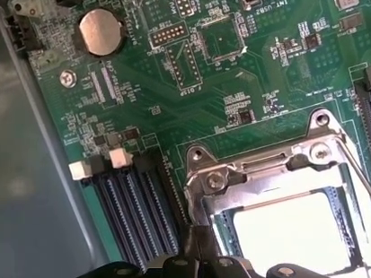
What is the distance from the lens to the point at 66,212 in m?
0.168

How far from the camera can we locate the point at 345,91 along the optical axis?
15.0 cm

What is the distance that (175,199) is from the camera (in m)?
0.170

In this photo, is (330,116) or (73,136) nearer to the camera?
(330,116)

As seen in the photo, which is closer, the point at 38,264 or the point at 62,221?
the point at 38,264

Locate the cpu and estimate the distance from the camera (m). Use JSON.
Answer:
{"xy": [295, 233], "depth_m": 0.161}

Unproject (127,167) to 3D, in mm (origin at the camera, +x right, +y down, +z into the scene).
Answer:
(-26, 12, 155)

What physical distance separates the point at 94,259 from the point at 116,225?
0.072ft

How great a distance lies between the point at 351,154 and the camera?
148 millimetres

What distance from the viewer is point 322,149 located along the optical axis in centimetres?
15.1

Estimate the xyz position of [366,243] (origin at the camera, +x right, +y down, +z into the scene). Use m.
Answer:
(0.080, 0.046, 0.161)

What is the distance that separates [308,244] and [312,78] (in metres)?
0.073

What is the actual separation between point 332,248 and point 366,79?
77 millimetres

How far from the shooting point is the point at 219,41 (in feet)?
0.498

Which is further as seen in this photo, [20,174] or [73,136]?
[73,136]

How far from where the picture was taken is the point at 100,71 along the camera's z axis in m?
0.163

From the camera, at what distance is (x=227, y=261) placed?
4.46 inches

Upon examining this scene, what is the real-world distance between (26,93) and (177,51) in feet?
0.244

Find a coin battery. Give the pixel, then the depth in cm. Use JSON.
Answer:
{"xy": [100, 31], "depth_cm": 15.3}
